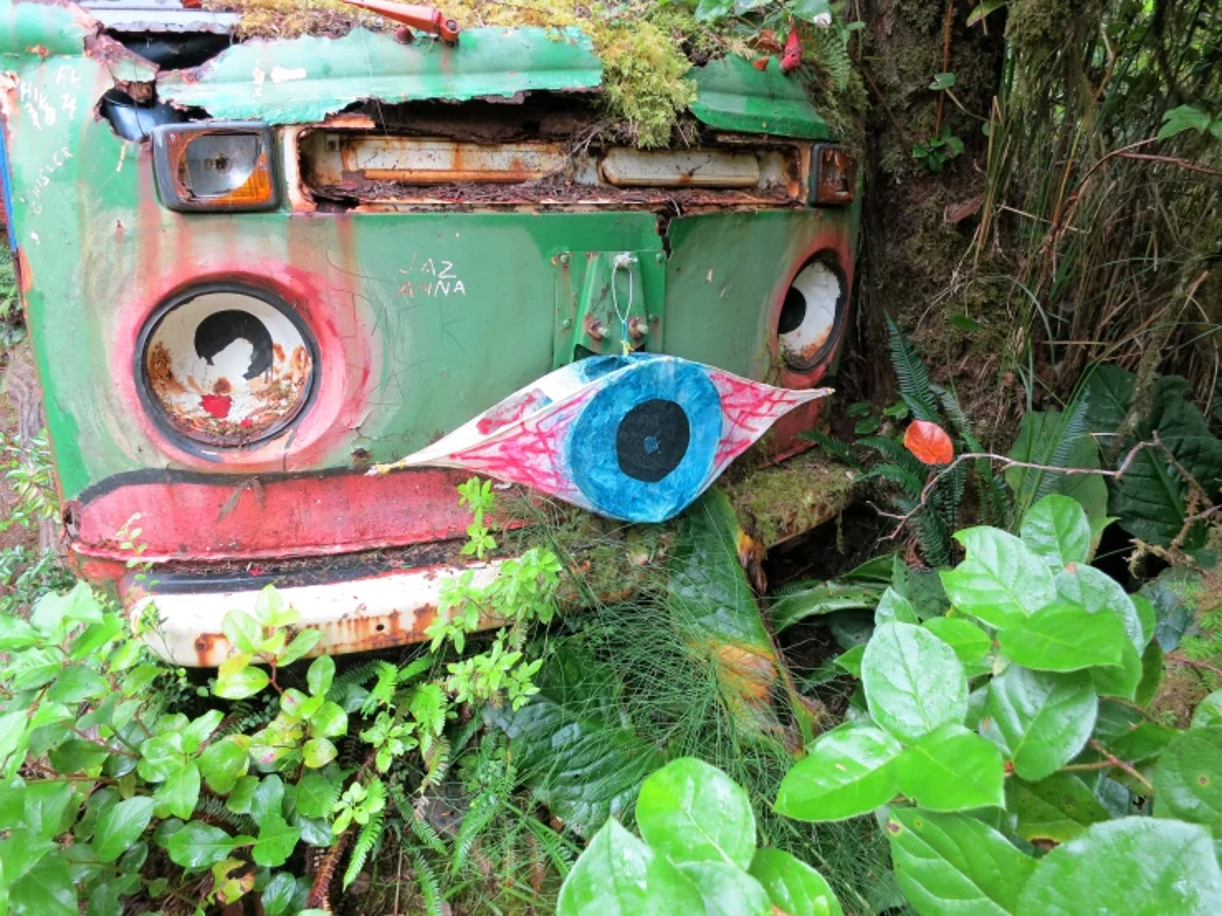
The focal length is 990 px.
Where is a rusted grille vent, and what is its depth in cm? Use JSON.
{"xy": [541, 174], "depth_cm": 125.6}
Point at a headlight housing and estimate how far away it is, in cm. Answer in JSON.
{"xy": [225, 366], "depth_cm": 120.9}
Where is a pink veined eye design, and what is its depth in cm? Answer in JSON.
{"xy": [619, 434], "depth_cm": 122.3}
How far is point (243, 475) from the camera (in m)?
1.208
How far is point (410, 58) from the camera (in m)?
1.155
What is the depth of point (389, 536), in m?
1.281
